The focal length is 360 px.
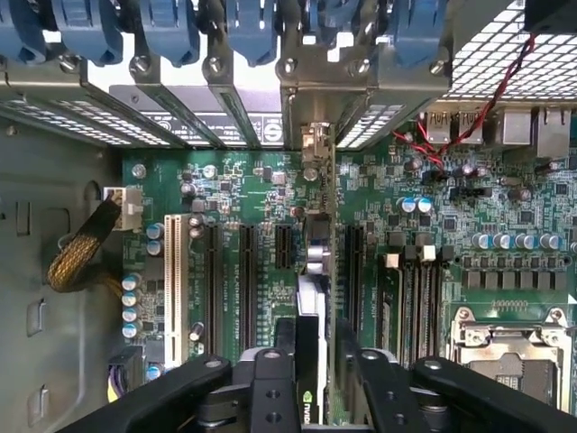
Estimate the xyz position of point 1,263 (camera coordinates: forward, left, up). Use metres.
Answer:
(0.130, 0.107, -0.016)

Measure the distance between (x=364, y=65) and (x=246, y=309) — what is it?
0.15 m

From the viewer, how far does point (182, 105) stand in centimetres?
12.2

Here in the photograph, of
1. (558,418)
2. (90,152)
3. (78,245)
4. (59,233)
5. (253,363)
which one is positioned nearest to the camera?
(558,418)

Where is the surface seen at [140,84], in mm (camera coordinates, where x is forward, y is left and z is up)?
(100, 42, 38)

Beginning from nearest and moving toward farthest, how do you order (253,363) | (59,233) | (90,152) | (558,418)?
(558,418), (253,363), (59,233), (90,152)

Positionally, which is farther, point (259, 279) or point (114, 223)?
point (259, 279)

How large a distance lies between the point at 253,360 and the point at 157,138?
120 millimetres

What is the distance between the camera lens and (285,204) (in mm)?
206

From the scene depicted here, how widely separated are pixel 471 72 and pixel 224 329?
6.99 inches

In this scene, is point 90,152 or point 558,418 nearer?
point 558,418

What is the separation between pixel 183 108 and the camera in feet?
0.41

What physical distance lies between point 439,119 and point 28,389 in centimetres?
22.8

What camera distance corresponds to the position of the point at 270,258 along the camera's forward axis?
0.21 metres

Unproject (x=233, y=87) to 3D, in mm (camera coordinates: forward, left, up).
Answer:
(105, 16, 39)

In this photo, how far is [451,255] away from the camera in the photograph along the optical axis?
0.624ft

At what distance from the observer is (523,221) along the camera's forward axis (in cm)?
20.8

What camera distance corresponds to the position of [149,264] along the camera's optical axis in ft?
0.66

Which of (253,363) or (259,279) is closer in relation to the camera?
(253,363)

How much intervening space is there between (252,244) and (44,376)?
0.374 feet

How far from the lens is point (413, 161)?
0.652ft

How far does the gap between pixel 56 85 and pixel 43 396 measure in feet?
0.44

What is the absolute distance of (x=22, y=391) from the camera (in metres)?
0.14
